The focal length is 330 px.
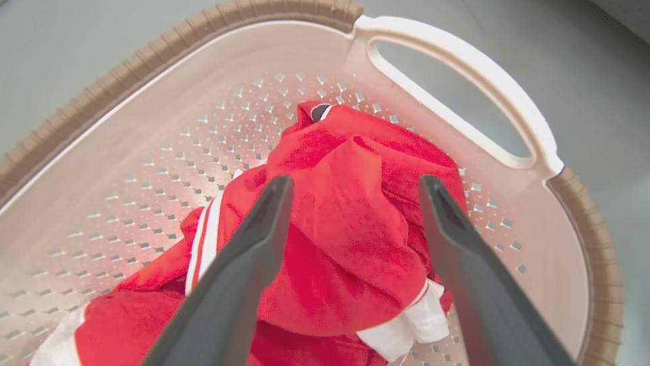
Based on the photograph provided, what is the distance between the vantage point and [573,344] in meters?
0.12

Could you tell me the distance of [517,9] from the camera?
33.1cm

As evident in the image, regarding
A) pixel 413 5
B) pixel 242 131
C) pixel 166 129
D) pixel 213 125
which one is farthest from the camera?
pixel 413 5

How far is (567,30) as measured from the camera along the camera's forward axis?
1.053ft

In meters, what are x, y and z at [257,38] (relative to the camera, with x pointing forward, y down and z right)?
(0.172, -0.076, -0.035)

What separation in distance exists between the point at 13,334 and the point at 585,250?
0.29m

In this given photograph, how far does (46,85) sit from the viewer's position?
31.8 centimetres

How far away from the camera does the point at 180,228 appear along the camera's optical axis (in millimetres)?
266

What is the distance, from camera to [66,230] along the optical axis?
0.19 meters

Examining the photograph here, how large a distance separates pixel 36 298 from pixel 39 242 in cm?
4.2

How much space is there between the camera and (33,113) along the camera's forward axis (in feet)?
1.02

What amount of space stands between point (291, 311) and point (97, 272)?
150 millimetres

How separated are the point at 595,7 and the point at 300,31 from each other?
0.38 meters

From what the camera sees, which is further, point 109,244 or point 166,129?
point 109,244

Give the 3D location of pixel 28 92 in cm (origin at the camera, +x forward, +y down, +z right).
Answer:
(31.7, -8.3, -27.0)

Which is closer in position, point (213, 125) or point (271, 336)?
point (271, 336)

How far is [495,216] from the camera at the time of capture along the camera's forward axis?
0.549 feet

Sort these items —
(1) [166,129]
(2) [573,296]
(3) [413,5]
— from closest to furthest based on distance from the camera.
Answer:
(2) [573,296] → (1) [166,129] → (3) [413,5]

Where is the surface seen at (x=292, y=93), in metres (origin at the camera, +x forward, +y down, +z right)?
(0.217, -0.059, -0.021)

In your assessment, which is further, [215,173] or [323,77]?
[215,173]

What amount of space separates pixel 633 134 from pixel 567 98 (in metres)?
0.08

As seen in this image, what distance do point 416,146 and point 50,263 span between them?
0.691ft

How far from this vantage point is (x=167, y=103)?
18.2 cm
